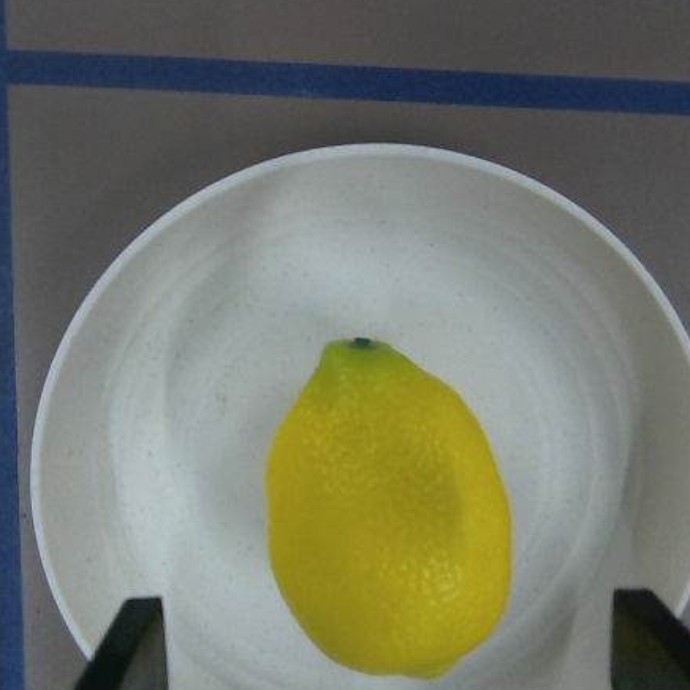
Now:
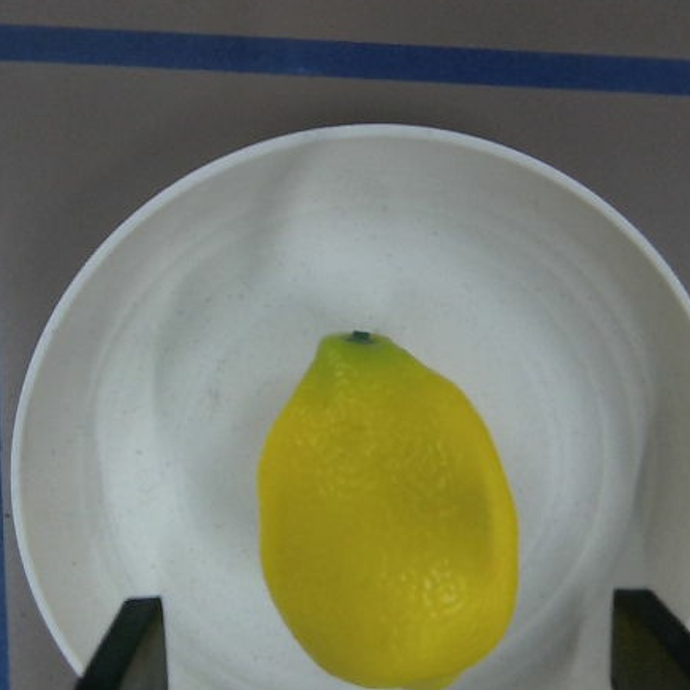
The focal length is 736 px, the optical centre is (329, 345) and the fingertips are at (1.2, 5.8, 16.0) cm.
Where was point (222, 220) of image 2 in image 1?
[230, 234]
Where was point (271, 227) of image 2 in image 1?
[276, 240]
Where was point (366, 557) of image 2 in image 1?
[369, 549]
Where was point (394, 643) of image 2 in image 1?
[396, 630]
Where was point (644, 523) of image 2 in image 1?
[632, 518]
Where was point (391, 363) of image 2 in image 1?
[391, 367]
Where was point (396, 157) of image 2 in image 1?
[394, 174]
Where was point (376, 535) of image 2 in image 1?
[378, 528]
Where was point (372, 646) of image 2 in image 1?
[375, 633]
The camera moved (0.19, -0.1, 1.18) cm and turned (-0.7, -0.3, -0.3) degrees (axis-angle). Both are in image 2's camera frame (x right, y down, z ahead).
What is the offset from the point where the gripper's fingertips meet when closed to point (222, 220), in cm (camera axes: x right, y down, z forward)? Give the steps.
In image 1: (230, 234)
Lens distortion: small
With the camera's turn undone = (230, 234) rotated by (0.7, 0.3, 0.3) degrees = (234, 224)
Parallax in x = 234 − 222 = 12 px
Pixels from centre = 234 − 329 = -95 px
Depth = (focal length × move right − pixels from centre × move ahead) / parallax = (736 × 0.19 − (-95) × 1.18) / 12 = (139.84 − (-112.1)) / 12 = 251.94 / 12 = 21.0 cm
Right of the camera = (x − centre x) × depth / focal length = (222 − 329) × 21.0 / 736 = -3.1 cm
Down from the camera = (y − centre y) × depth / focal length = (220 − 345) × 21.0 / 736 = -3.6 cm
From the fingertips = (right, down, depth) − fingertips = (-3.1, -3.6, 21.0) − (1.2, 5.8, 16.0) = (-4.3, -9.4, 5.0) cm
Would the fingertips close on that exact spot? no
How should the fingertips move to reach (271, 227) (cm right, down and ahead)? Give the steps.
In image 1: (276, 240)
Lens distortion: small
With the camera's turn undone = (276, 240) rotated by (0.7, 0.3, 0.3) degrees = (280, 231)
Parallax in x = 280 − 271 = 9 px, too small to triangulate
Estimated depth ≈ 20.8 cm
Right of the camera = (x − centre x) × depth / focal length = (271 − 329) × 20.8 / 736 = -1.6 cm
Down from the camera = (y − centre y) × depth / focal length = (227 − 345) × 20.8 / 736 = -3.3 cm
From the fingertips = (right, down, depth) − fingertips = (-1.6, -3.3, 20.8) − (1.2, 5.8, 16.0) = (-2.8, -9.1, 4.8) cm
Would the fingertips close on that exact spot? no
